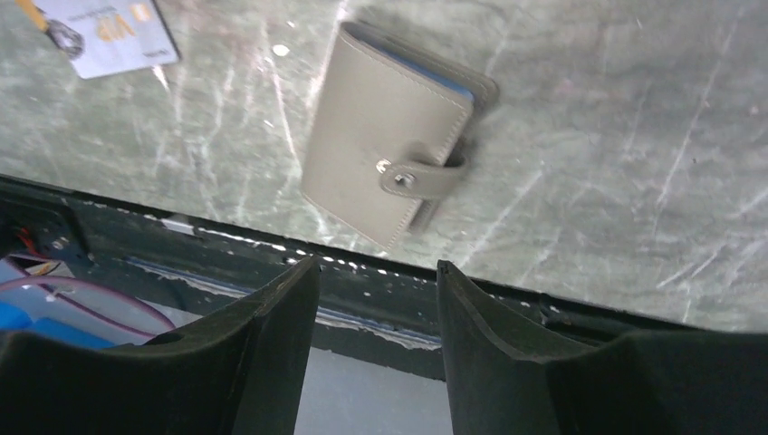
Operator: width of the card holder? Reply in plain English.
Robot: To fit around the card holder, the fingers should spread 8 cm.
Operator: I'd like the distance from the camera to the card holder. Reply in plain English.
Robot: In camera coordinates, the card holder has a depth of 20 cm.
